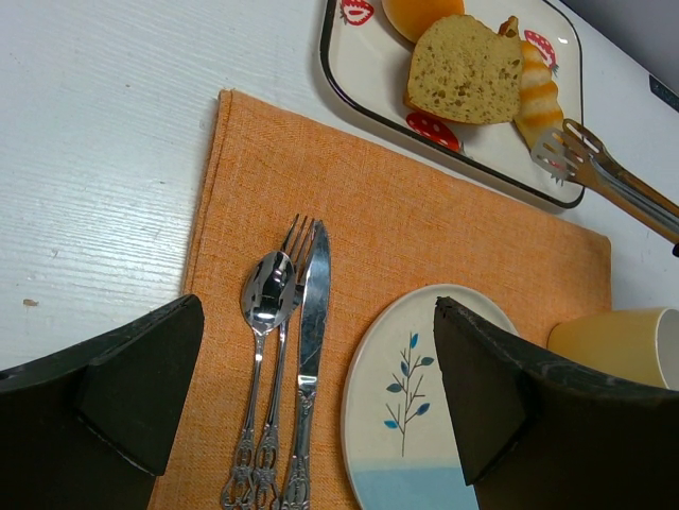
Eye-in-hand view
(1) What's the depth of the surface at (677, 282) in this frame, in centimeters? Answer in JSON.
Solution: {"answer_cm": 60.1}
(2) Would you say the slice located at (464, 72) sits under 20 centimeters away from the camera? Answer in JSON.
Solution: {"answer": false}
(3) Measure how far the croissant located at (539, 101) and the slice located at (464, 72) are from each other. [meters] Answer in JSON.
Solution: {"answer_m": 0.126}
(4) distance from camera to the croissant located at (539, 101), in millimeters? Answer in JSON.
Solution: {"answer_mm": 437}
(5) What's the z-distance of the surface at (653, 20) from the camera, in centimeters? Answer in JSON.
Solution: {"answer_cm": 59.8}
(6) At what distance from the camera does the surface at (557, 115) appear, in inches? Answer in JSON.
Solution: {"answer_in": 17.5}
